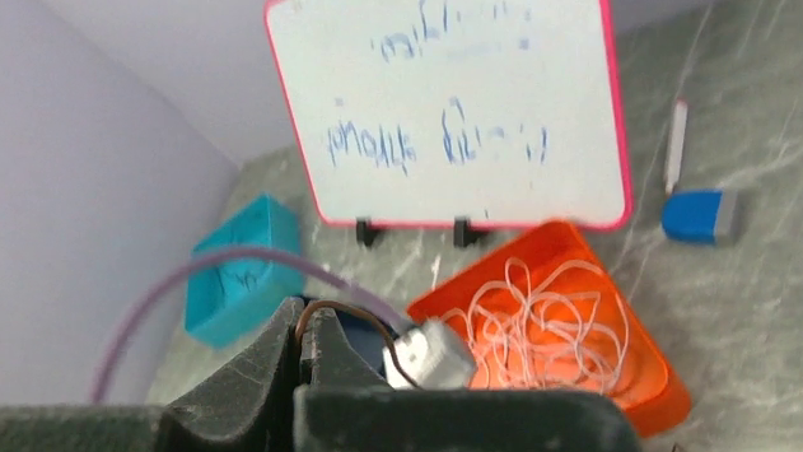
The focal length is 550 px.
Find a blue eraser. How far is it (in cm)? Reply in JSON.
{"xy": [700, 218], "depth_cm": 44.7}
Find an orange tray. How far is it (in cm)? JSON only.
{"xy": [644, 371], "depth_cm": 43.2}
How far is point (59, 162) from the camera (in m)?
0.852
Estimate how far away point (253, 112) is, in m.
0.965
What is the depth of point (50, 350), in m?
0.805
